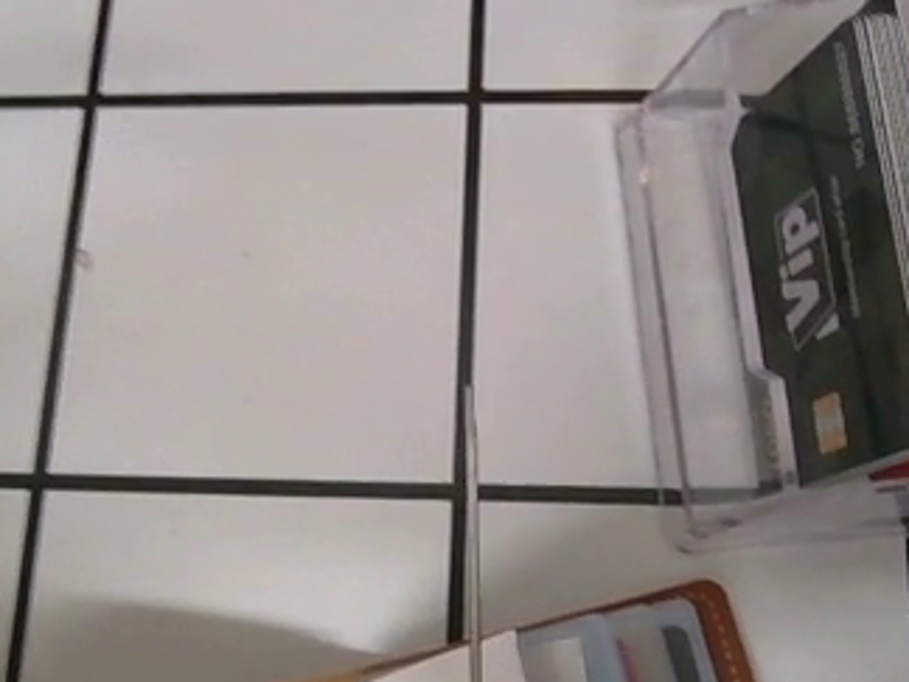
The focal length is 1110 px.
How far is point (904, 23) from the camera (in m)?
0.22
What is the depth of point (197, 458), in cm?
25.8
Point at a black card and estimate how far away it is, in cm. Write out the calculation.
Position in the image: (823, 239)
Endpoints: (793, 72), (858, 466)
Span in the image = √((858 - 793)² + (466 - 72)²) = 399 px
True span ≈ 8.3 cm
Depth = focal length × true span / span in the image = 1110 × 8.3 / 399 = 23.1 cm
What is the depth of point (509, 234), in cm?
26.7
